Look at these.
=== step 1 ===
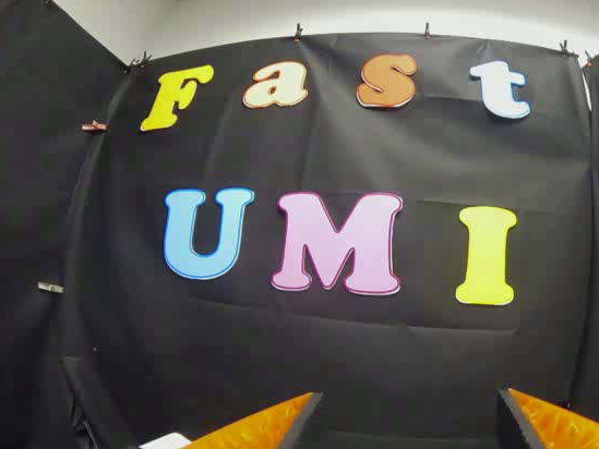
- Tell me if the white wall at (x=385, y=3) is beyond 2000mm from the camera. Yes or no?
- No.
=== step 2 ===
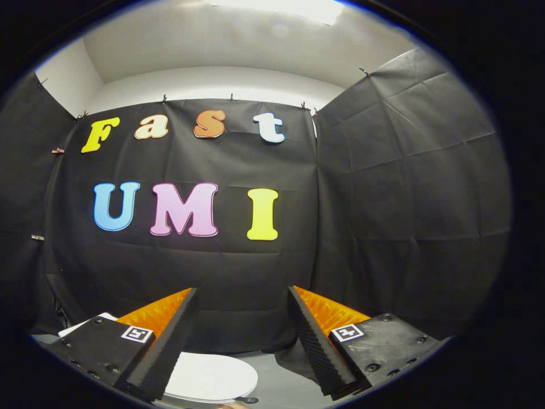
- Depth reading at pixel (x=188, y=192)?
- 862mm.
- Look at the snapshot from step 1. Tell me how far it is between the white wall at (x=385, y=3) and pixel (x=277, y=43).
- 538mm.
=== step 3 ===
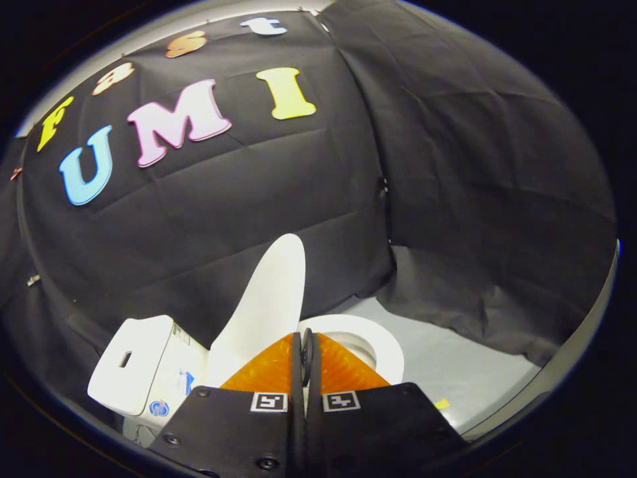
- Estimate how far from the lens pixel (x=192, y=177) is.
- 579mm.
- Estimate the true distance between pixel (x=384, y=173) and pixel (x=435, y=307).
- 652mm.
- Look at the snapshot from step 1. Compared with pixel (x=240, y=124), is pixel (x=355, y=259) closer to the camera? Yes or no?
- Yes.
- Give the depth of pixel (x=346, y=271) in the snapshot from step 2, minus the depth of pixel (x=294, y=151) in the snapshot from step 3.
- 110mm.
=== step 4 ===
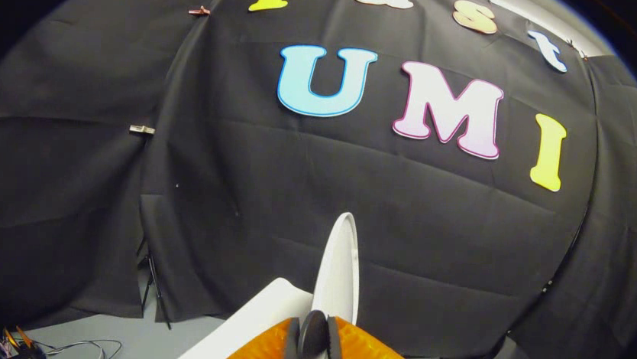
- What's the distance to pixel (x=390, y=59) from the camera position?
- 733mm.
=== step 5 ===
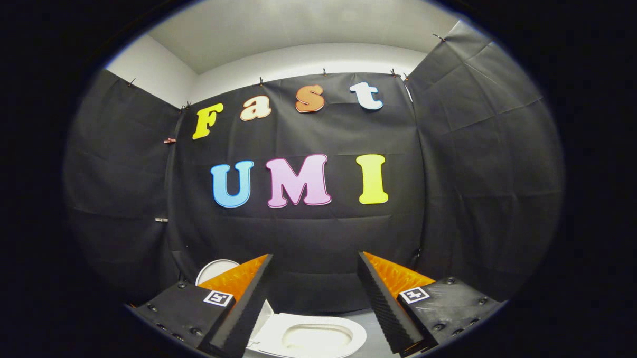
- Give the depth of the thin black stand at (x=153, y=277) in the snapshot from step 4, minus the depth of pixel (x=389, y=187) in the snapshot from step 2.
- 358mm.
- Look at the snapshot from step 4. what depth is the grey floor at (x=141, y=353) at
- 692mm.
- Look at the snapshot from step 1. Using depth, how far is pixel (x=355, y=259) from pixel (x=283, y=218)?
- 247mm.
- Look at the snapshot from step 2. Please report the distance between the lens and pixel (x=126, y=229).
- 732mm.
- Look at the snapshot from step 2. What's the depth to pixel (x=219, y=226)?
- 852mm.
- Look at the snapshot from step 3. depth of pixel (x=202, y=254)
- 658mm.
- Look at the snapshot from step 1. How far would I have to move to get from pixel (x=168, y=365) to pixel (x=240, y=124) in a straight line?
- 914mm.
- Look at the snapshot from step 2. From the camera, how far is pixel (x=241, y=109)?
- 1095mm.
